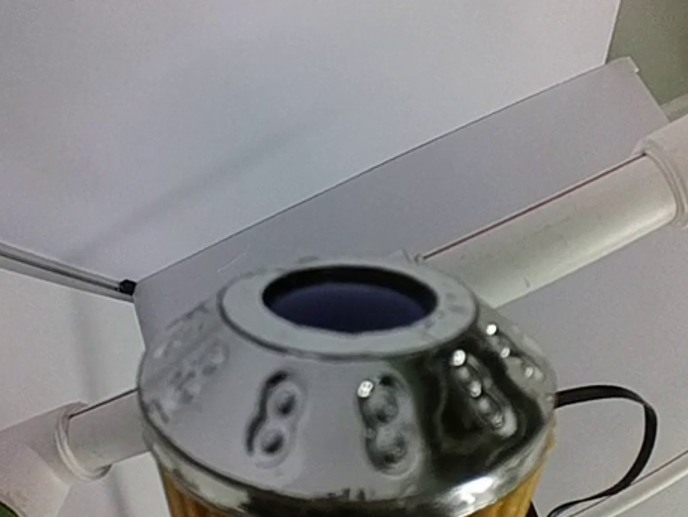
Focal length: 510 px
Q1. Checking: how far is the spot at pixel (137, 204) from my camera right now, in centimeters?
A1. Around 65.6 centimeters.

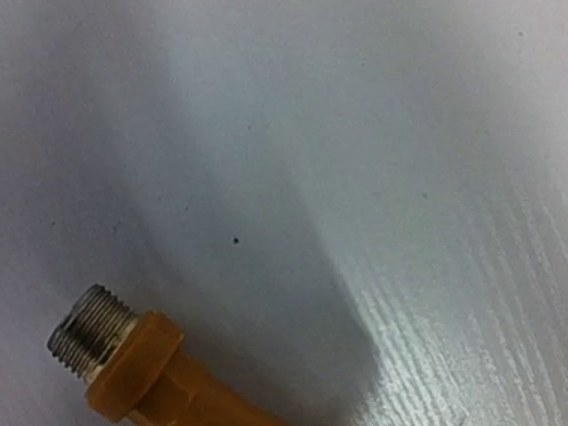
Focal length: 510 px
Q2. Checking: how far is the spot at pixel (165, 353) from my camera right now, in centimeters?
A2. Around 10.7 centimeters.

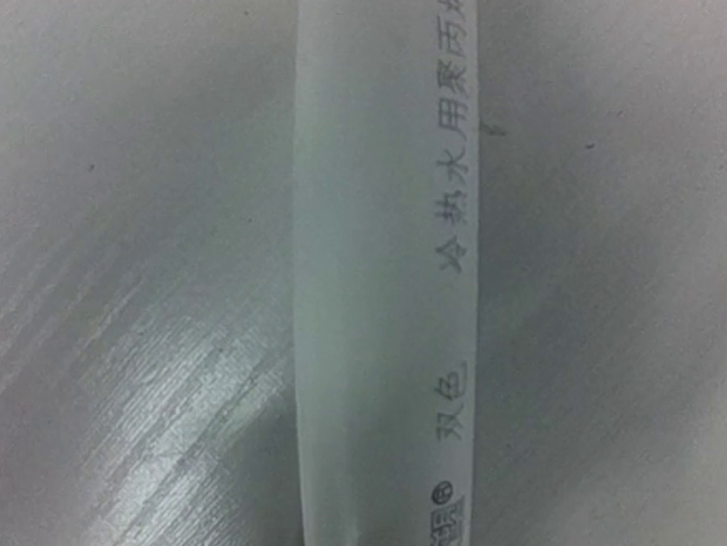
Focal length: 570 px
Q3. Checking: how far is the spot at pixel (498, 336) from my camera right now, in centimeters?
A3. Around 9.4 centimeters.

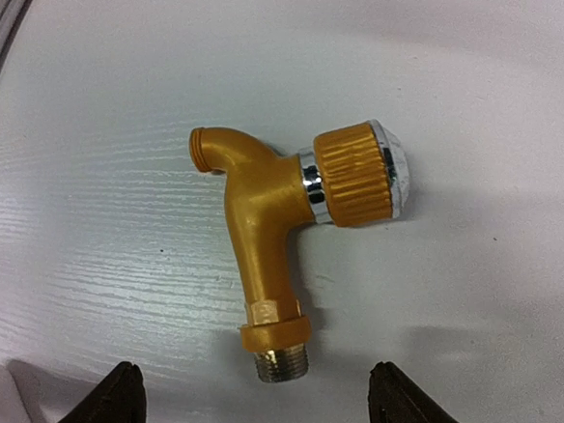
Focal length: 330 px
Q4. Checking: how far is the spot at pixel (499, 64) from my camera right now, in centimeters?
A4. Around 15.2 centimeters.

